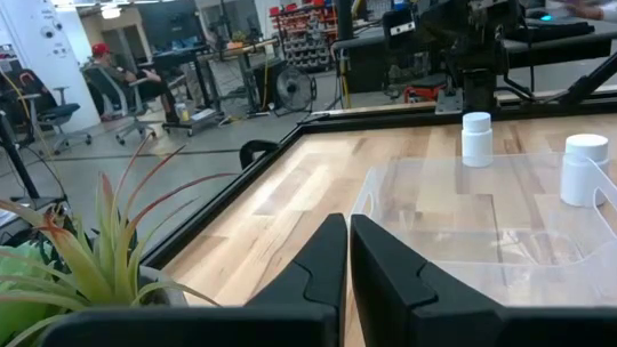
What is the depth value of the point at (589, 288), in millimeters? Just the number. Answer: 255
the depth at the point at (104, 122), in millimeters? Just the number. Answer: 3951
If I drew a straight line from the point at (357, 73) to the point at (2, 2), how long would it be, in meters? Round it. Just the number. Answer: 3.82
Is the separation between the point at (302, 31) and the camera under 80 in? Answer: Nope
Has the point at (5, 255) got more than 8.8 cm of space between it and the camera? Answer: Yep
